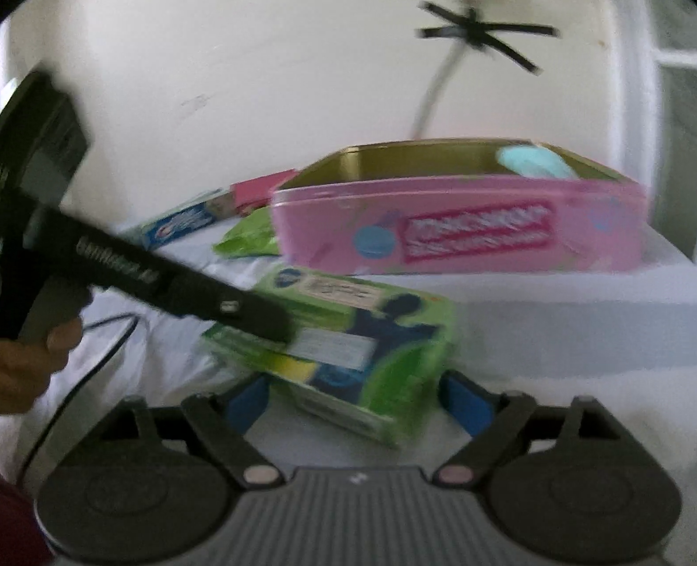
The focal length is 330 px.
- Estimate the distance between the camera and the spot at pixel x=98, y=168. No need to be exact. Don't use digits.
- Sixty-three centimetres.
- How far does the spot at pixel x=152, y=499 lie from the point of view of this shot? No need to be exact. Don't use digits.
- Four centimetres.
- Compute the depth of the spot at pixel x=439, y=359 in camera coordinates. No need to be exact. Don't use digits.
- Fourteen centimetres.
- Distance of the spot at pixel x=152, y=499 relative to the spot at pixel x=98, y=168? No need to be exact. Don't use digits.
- Ninety-two centimetres.
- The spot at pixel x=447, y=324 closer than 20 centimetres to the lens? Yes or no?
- Yes.
